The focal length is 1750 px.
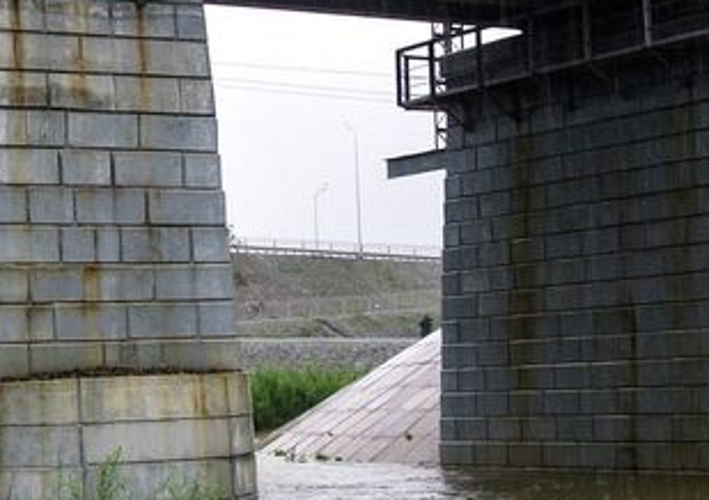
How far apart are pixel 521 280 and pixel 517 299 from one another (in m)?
0.42

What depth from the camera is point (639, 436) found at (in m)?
36.6

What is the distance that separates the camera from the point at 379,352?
77.2 meters

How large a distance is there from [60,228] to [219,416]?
10.9 feet

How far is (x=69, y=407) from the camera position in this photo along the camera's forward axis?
73.2ft

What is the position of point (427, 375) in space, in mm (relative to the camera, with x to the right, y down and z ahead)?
(1991, 3438, 48680)

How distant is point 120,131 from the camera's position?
78.5ft

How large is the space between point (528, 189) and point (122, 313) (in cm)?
1744

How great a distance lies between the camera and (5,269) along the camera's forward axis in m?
22.9

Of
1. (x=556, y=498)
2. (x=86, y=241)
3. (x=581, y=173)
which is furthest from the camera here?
(x=581, y=173)

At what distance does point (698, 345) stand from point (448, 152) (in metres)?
8.41

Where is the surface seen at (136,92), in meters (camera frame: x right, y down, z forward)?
(-3.03, -2.19, 24.16)

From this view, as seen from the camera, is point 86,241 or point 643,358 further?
point 643,358

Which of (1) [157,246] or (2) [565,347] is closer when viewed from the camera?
(1) [157,246]

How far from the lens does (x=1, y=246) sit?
75.0ft

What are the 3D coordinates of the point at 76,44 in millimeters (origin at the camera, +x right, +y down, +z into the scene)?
(-3824, -2842, 23864)

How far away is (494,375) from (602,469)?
4009mm

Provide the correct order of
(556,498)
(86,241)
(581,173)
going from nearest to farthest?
(86,241) → (556,498) → (581,173)

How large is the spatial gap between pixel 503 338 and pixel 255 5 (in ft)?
31.4

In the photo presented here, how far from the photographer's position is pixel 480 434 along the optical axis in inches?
1590

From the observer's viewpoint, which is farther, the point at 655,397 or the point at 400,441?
the point at 400,441

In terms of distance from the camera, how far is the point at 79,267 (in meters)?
23.3

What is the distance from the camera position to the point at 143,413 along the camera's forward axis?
74.7 feet
